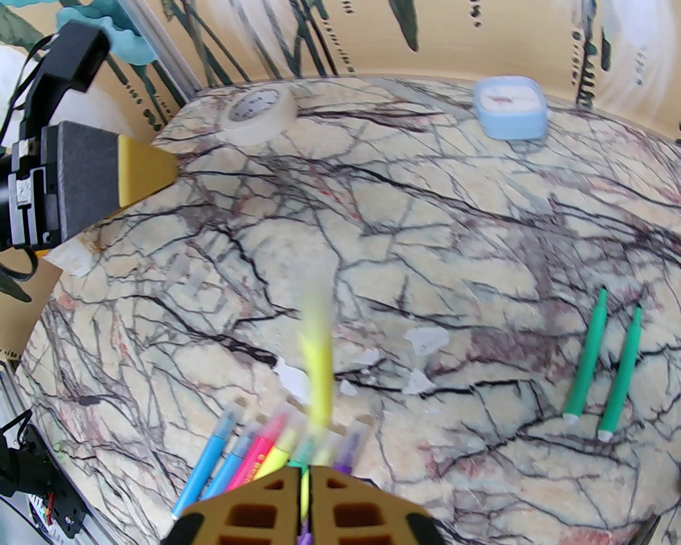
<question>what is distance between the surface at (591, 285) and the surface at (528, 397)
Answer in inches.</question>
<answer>4.7 inches or so.</answer>
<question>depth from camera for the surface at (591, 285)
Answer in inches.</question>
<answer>Close to 9.2 inches.</answer>
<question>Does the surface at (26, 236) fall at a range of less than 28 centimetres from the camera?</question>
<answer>yes</answer>
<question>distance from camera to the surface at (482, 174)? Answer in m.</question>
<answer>0.329 metres from the camera.</answer>
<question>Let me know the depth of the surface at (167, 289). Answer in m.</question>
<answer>It's 0.402 metres away.</answer>
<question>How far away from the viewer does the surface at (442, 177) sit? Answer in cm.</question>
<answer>It's roughly 34.4 centimetres from the lens.</answer>
